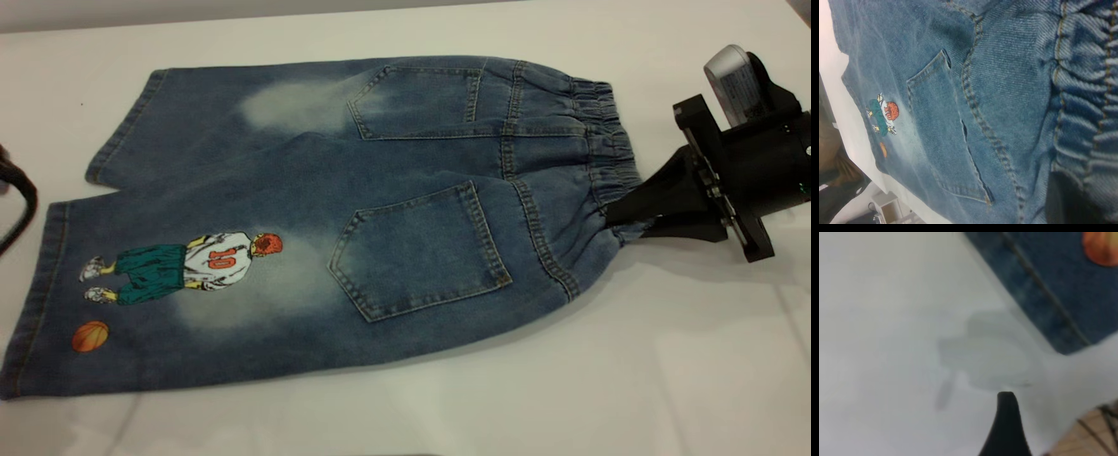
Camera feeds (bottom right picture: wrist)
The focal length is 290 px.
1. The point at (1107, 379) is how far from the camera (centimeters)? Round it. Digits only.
18
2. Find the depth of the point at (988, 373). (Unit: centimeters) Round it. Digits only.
20
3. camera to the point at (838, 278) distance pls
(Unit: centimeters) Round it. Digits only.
21
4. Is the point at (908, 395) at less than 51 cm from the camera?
Yes
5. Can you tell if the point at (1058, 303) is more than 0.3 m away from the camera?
No
